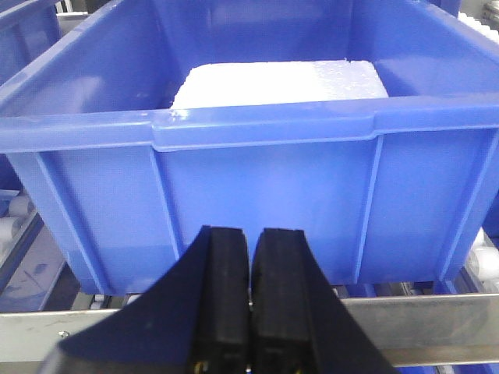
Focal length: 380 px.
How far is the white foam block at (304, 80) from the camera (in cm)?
48.2
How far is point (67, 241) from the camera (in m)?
0.285
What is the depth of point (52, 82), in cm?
30.0
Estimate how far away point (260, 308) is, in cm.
8.3
